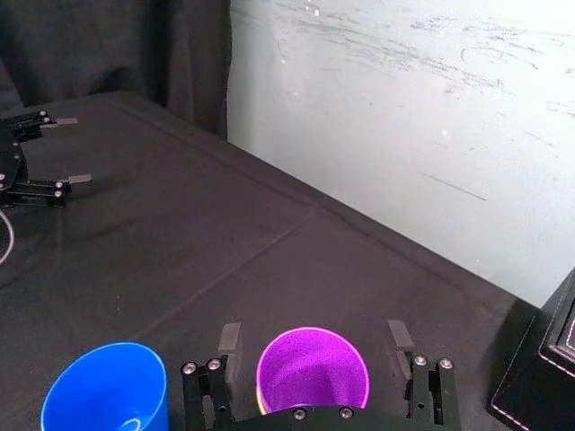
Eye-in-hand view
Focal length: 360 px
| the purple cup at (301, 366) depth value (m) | 0.253 |
